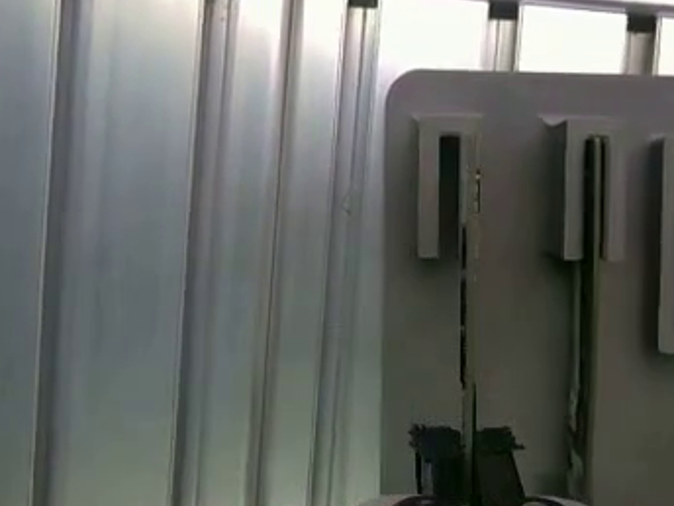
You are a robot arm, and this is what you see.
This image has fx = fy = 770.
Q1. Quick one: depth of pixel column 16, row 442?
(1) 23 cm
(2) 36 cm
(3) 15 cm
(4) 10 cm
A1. 1

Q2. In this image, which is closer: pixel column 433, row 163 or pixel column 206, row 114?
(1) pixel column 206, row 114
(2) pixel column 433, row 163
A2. 2

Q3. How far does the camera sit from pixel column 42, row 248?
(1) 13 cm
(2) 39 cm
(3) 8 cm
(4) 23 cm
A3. 4

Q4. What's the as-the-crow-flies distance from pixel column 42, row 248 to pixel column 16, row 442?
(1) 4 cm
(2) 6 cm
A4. 2

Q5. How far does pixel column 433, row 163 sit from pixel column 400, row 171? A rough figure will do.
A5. 2 cm

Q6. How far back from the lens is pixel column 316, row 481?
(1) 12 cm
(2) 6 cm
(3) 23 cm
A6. 3

